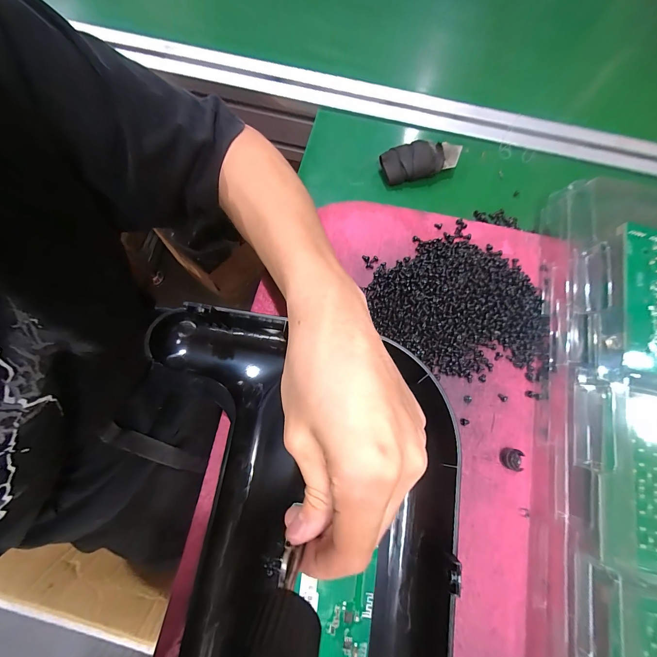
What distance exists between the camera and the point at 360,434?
117 millimetres

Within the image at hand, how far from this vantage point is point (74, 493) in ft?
1.111

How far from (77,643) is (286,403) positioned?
2.604 feet

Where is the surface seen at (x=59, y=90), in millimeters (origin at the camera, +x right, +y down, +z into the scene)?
(-154, -136, 169)

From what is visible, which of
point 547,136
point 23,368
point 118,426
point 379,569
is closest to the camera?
point 379,569

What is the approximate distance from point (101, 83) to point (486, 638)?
0.426 metres

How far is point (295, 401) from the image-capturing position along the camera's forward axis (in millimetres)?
141

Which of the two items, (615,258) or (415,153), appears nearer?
(615,258)

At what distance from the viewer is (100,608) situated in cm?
38.6

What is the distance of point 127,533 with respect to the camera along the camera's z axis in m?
0.375

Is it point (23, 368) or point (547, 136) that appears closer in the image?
point (23, 368)

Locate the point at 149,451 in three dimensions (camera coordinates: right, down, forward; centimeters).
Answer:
(-22.3, 15.3, 36.8)

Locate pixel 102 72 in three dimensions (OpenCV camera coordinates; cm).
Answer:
(-14.0, -15.8, 18.3)

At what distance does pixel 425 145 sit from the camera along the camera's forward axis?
0.849 ft

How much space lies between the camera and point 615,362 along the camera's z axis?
0.654ft

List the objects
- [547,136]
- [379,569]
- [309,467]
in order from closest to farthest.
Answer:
[309,467] < [379,569] < [547,136]

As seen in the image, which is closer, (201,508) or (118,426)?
(201,508)

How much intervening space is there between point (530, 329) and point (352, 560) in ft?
0.681

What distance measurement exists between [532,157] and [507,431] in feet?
0.833

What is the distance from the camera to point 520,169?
277 millimetres

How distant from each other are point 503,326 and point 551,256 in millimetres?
77

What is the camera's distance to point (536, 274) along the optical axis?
0.809 ft

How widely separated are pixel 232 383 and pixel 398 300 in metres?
0.138
